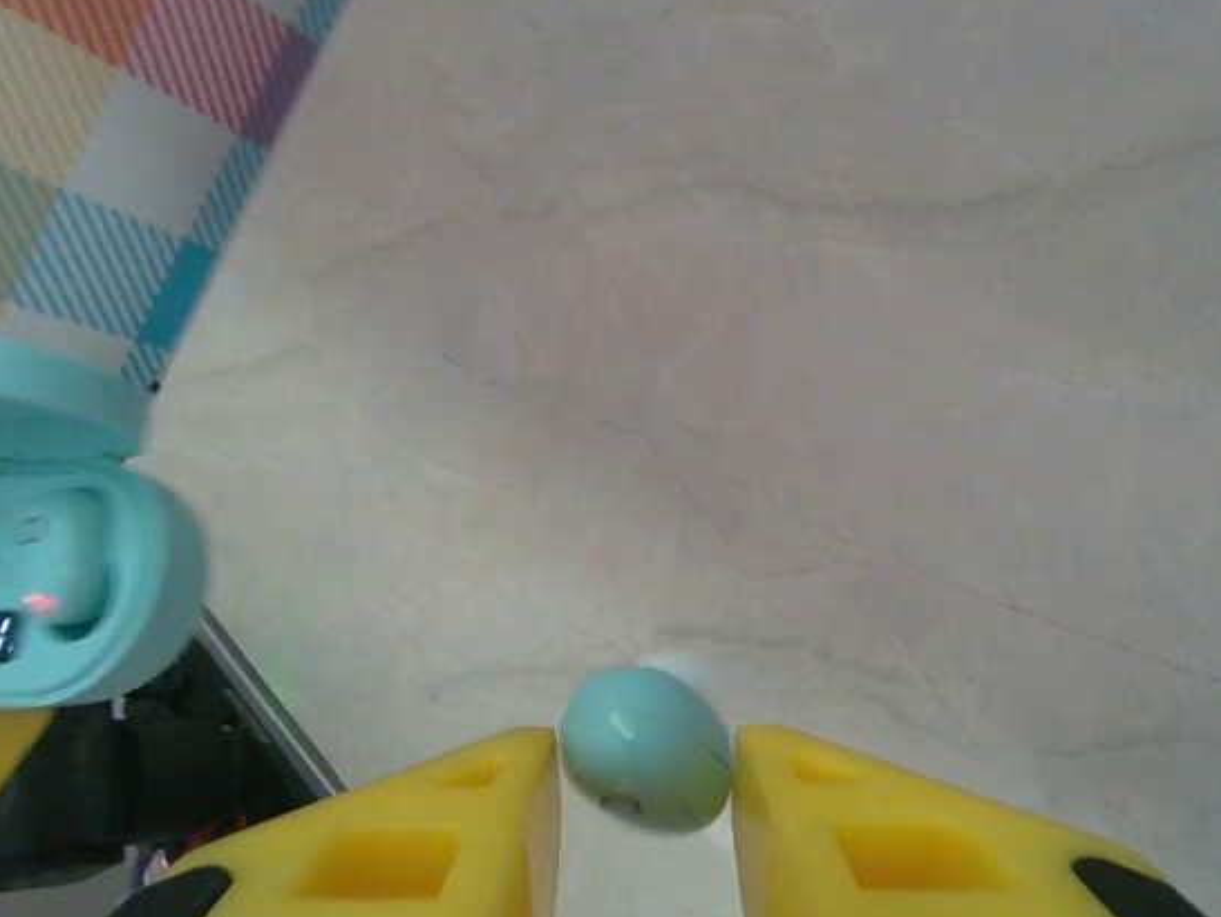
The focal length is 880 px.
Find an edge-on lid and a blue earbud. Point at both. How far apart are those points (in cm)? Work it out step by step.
Edge-on lid: at (5, 399), depth ≈ 12.0 cm
Blue earbud: at (647, 752), depth ≈ 8.6 cm
Offset across the image ≈ 9.5 cm
Depth offset = 12.0 - 8.6 = 3.4 cm
Total distance = √(offset across the image² + depth offset²) = √(9.5² + 3.4²) = 10.1 cm
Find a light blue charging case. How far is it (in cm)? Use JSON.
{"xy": [50, 421], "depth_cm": 12.8}
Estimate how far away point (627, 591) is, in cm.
38.1
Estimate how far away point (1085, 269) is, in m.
0.310
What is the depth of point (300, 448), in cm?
51.4
